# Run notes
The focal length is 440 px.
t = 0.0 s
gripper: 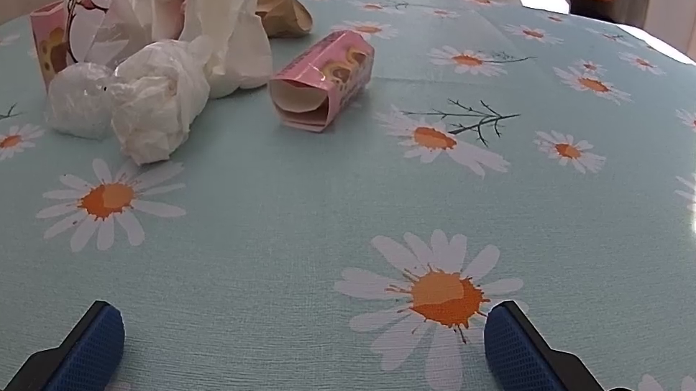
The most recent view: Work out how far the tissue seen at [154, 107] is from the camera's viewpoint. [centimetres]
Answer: 17.3 centimeters
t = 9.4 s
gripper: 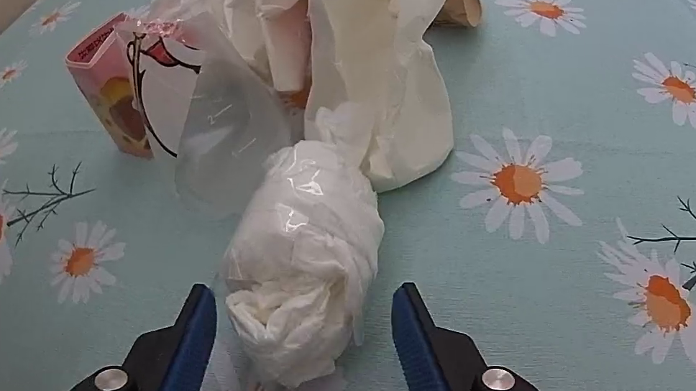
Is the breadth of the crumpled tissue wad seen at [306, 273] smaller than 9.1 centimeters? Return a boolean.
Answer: true
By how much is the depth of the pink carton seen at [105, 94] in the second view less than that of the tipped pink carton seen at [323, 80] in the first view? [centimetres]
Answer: 2.8 centimeters
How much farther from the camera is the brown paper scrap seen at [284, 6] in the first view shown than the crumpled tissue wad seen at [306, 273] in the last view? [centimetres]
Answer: 20.6 centimeters
